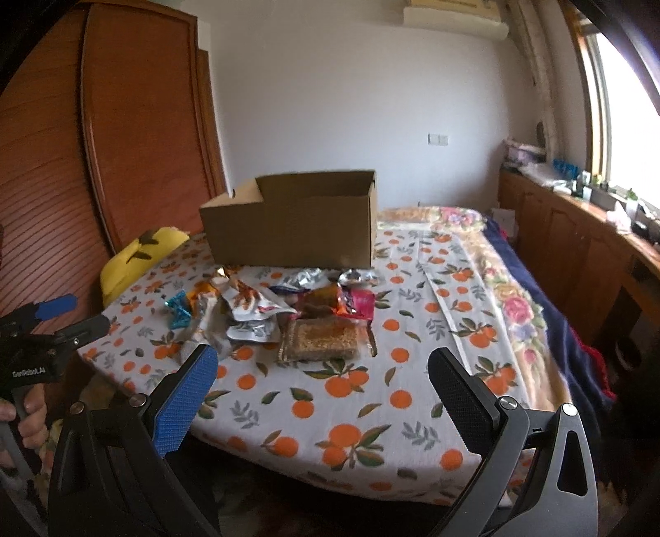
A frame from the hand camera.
Is the brown cracker pack seen at <322, 338> further back in the scene than the spot at <394, 214>?
no
Which has the lower depth value, the spot at <279, 300> or the spot at <458, 417>?
the spot at <458, 417>
Is the spot at <492, 173> further back in the scene than the spot at <178, 186>?
yes
From where this photo was taken, how far away is the spot at <115, 293>?
56.0 cm
Give the depth of the spot at <199, 150> relative to the camera.
112.7 cm
